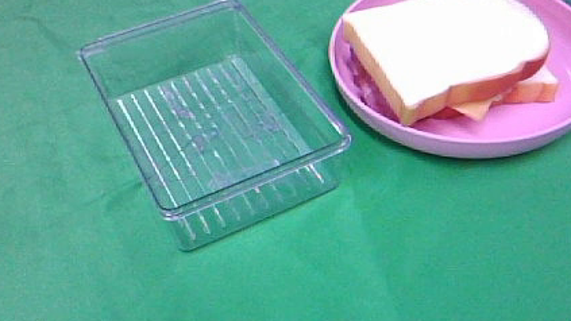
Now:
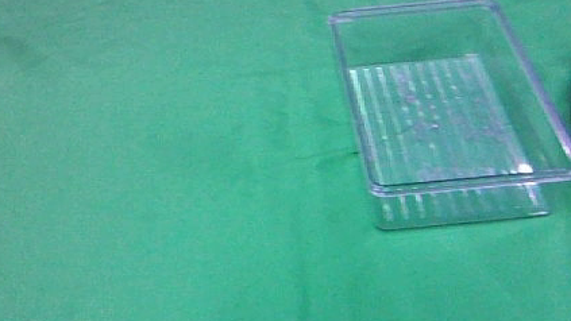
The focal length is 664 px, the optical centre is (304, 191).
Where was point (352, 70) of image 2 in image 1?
[119, 100]
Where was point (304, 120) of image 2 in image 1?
[81, 163]
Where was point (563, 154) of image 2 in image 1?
[332, 128]
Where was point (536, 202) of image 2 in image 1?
[323, 179]
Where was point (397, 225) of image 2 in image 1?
[201, 242]
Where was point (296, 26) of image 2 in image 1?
[48, 69]
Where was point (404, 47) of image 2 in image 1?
[164, 65]
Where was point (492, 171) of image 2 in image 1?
[277, 162]
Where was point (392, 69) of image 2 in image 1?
[159, 88]
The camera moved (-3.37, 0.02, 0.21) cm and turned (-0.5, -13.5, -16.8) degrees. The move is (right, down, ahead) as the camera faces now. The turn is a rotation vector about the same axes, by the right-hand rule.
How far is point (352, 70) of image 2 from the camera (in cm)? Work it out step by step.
Match in image 1: (119, 100)
Lens distortion: small
With the camera's turn undone = (119, 100) rotated by (0.5, 13.5, 16.8) degrees = (311, 71)
Disparity in x = 311 - 352 = -41 px
Pixels from centre = 311 - 304 = 7 px
Depth = (focal length × move right - pixels from centre × move ahead) / disparity = (664 × (-3.37) - 7 × 0.21) / (-41) = (-2237.68 - 1.47) / (-41) = -2239.15 / (-41) = 54.6 cm
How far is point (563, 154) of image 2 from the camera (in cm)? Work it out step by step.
Match in image 1: (332, 128)
Lens distortion: small
With the camera's turn undone = (332, 128) rotated by (0.5, 13.5, 16.8) degrees = (510, 154)
Disparity in x = 510 - 563 = -53 px
Pixels from centre = 510 - 304 = 206 px
Depth = (focal length × move right - pixels from centre × move ahead) / disparity = (664 × (-3.37) - 206 × 0.21) / (-53) = (-2237.68 - 43.26) / (-53) = -2280.94 / (-53) = 43.0 cm
